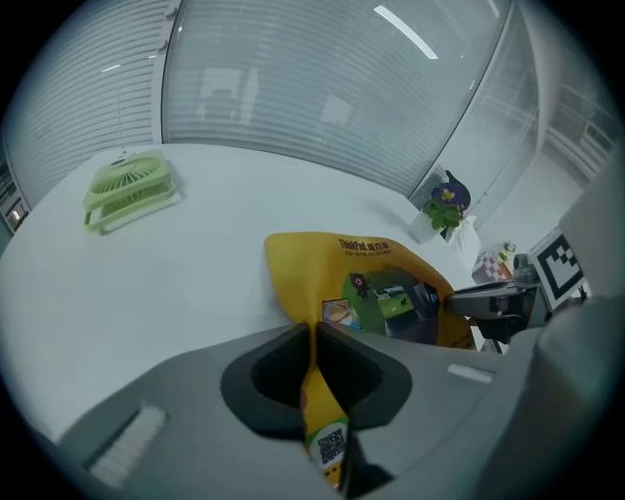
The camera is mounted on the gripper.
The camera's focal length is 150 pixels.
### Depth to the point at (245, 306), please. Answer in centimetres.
11.8

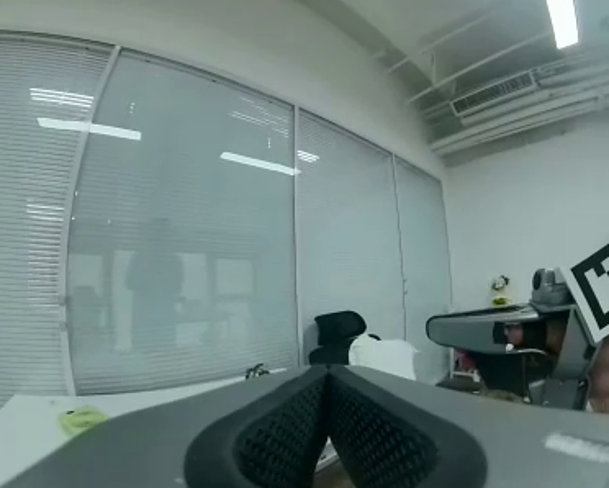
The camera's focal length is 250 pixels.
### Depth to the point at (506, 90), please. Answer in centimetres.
178.7

